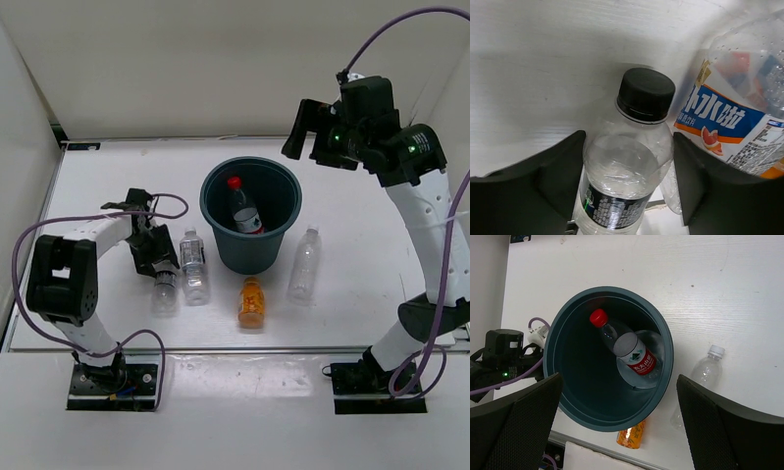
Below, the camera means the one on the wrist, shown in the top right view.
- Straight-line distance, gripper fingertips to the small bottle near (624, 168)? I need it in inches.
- 1.5 inches
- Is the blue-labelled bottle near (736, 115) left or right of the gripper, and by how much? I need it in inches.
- right: 2.2 inches
